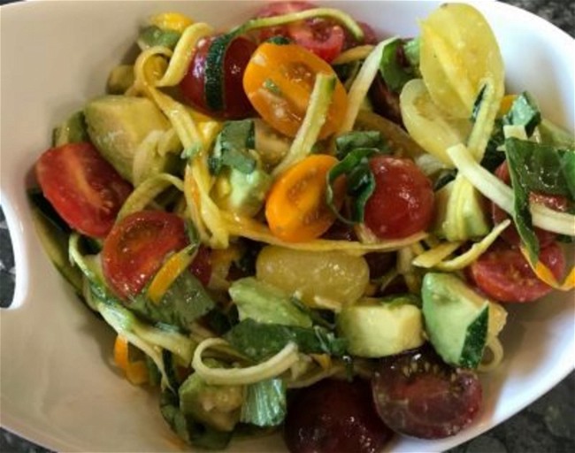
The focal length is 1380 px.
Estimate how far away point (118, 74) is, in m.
0.399
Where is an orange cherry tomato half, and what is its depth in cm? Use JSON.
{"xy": [289, 87], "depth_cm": 37.4}
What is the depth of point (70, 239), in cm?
37.4
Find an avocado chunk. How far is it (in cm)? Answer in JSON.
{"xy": [455, 318], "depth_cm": 34.4}
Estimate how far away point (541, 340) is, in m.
0.362
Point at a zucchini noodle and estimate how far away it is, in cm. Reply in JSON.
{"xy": [316, 244], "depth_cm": 36.1}
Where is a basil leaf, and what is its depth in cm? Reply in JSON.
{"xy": [521, 198], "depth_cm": 35.2}
